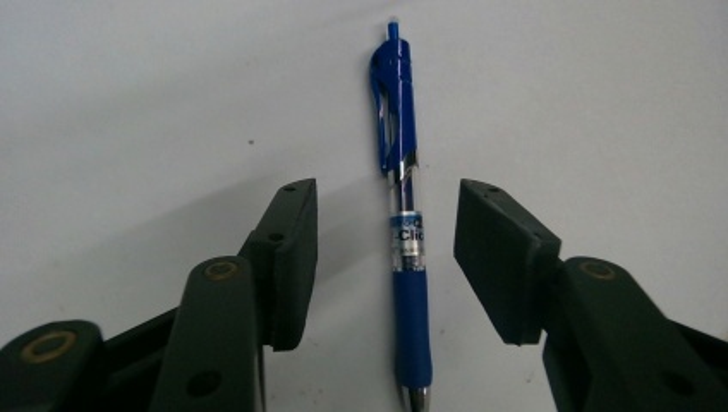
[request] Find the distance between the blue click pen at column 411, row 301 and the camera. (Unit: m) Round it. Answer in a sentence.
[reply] Seen from the camera, the blue click pen at column 411, row 301 lies at a depth of 0.13 metres.
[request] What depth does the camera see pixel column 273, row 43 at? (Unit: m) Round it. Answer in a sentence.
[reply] Pixel column 273, row 43 appears at a camera distance of 0.14 metres.
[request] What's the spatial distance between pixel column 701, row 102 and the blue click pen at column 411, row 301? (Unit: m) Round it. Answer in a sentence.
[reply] The estimated distance from the blue click pen at column 411, row 301 to pixel column 701, row 102 is 0.19 metres.
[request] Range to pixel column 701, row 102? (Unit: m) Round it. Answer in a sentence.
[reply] The estimated depth of pixel column 701, row 102 from the camera is 0.19 metres.
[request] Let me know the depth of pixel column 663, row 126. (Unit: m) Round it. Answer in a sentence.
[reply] Pixel column 663, row 126 has a depth from the camera of 0.18 metres.
